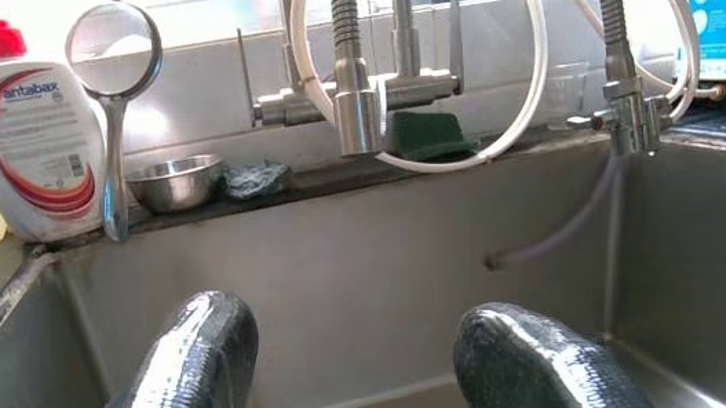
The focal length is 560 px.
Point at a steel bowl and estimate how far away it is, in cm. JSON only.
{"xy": [174, 185], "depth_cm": 46.4}
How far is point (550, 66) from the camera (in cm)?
54.0
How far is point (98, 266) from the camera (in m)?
0.47
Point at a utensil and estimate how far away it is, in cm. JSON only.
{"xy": [113, 43], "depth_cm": 46.4}
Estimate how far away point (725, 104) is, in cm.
51.3
